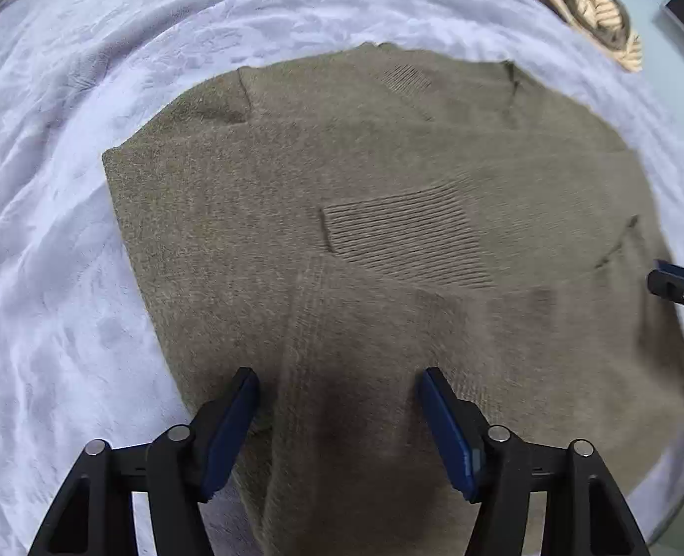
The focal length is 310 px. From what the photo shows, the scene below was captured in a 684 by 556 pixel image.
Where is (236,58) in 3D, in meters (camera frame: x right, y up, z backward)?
(-0.076, 0.161, -0.172)

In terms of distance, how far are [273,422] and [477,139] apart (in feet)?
0.66

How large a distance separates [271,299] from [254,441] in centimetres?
6.2

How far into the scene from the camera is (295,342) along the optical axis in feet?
0.41

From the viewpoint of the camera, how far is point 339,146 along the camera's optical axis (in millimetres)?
152

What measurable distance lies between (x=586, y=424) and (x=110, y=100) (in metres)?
0.41

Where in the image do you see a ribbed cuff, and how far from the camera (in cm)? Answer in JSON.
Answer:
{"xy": [405, 240], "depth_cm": 14.5}

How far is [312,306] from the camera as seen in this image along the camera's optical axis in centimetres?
12.9

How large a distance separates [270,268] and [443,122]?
142 mm

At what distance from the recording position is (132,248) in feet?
0.41

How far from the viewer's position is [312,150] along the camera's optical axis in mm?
149

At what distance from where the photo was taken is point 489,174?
0.16 metres

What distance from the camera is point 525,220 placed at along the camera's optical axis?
159 mm

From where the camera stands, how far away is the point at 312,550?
0.312ft

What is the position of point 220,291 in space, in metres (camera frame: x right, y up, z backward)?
(-0.053, -0.006, -0.126)

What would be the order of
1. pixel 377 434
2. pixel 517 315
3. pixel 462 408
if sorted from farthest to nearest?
pixel 517 315
pixel 377 434
pixel 462 408

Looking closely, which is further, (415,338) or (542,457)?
(415,338)

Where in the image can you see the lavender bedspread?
[38, 251]

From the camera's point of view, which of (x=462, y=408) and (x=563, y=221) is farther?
(x=563, y=221)
